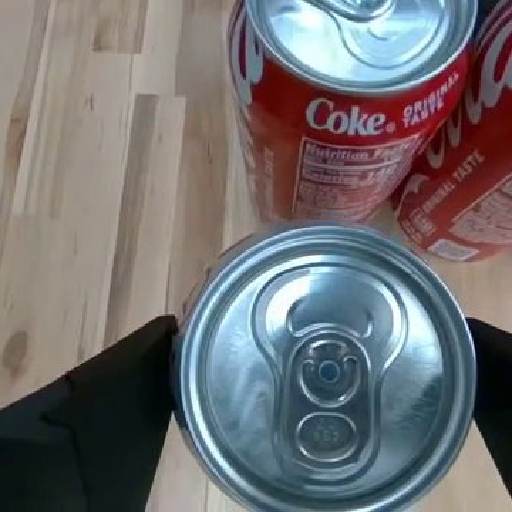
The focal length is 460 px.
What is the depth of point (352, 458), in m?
0.087
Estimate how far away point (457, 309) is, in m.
0.092
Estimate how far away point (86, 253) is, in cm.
36.4
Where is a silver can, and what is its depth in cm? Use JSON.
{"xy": [324, 353], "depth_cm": 9.0}
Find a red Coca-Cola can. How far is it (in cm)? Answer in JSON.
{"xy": [347, 66], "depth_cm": 10.3}
